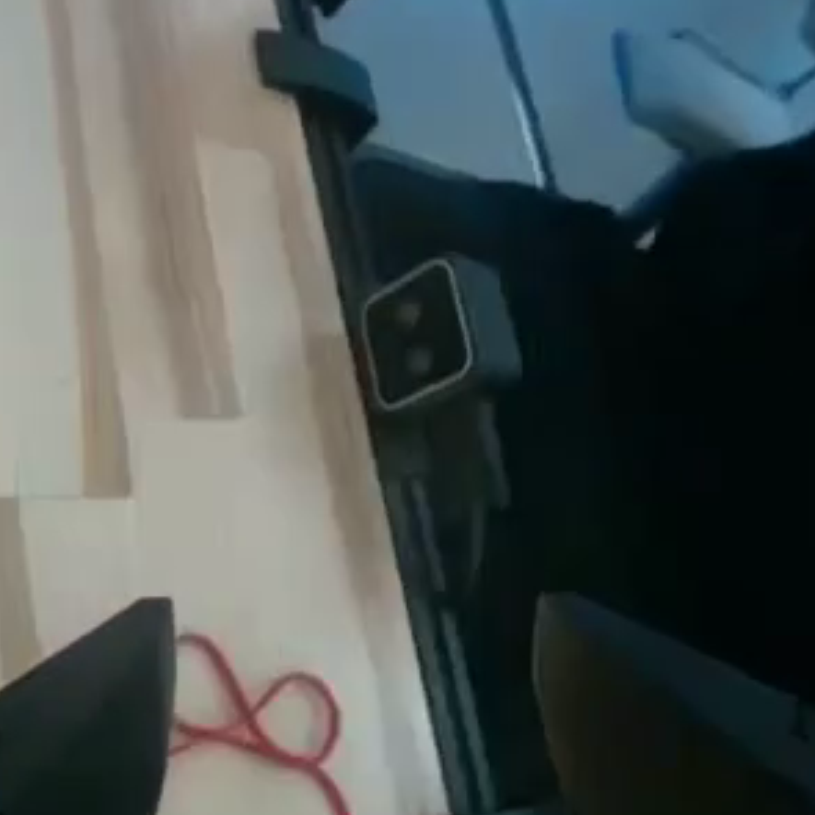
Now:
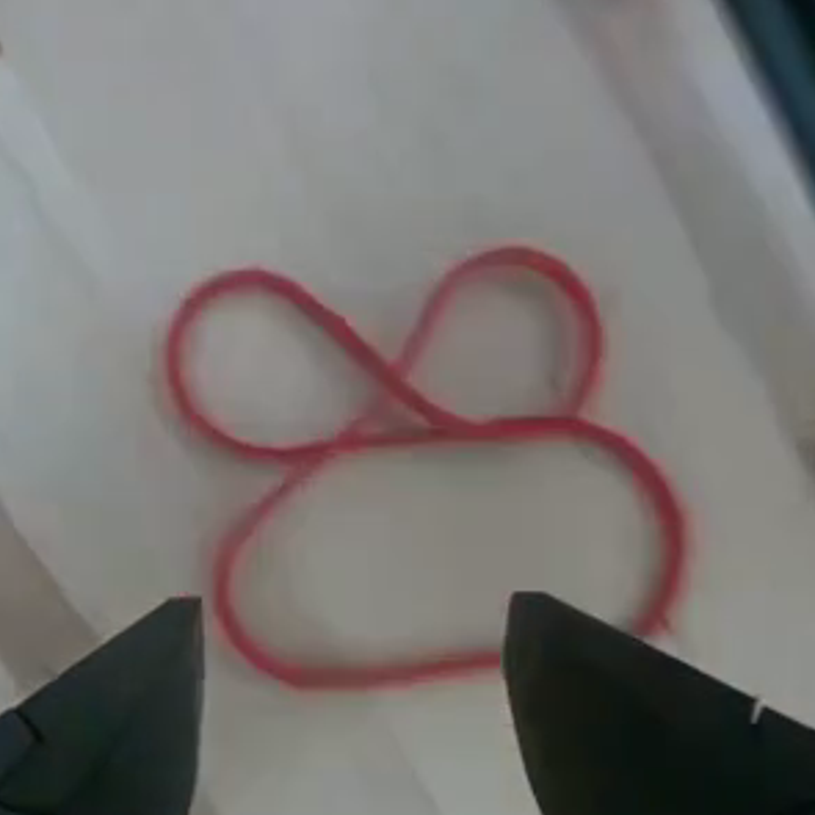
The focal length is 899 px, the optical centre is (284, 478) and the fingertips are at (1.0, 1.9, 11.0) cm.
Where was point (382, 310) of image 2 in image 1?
[253, 680]
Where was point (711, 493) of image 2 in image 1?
out of view
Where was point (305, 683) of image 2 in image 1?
out of view
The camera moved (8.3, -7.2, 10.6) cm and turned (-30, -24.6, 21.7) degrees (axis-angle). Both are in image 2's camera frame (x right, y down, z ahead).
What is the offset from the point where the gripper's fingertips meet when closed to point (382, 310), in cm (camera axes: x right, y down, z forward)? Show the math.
In image 1: (253, 680)
Lens distortion: small
Corrected for the turn = (253, 680) rotated by (30, 24.6, -21.7) degrees = (654, 112)
Shift in x = 654 - 382 = 272 px
Pixels from centre = 654 - 284 = 370 px
Depth = (focal length * move right - pixels from centre * move ahead) / shift = (899 * 8.3 - 370 * 10.6) / 272 = (7461.7 - 3922) / 272 = 3539.7 / 272 = 13.0 cm
Right of the camera = (x - centre x) * depth / focal length = (382 - 284) * 13.0 / 899 = 1.4 cm
Down from the camera = (y - centre y) * depth / focal length = (310 - 478) * 13.0 / 899 = -2.4 cm
From the fingertips = (right, down, depth) - fingertips = (1.4, -2.4, 13.0) - (1.0, 1.9, 11.0) = (0.4, -4.3, 2.0) cm
Would the fingertips close on that exact spot? no
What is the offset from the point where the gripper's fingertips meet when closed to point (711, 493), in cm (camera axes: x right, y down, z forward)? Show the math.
In image 1: out of view, so can't triangulate
Depth by eye ≈ 14.0 cm
Right of the camera = (x - centre x) * depth / focal length = (711 - 284) * 14.0 / 899 = 6.6 cm
Down from the camera = (y - centre y) * depth / focal length = (493 - 478) * 14.0 / 899 = 0.2 cm
From the fingertips = (right, down, depth) - fingertips = (6.6, 0.2, 14.0) - (1.0, 1.9, 11.0) = (5.6, -1.7, 3.0) cm
Would the fingertips close on that exact spot? no
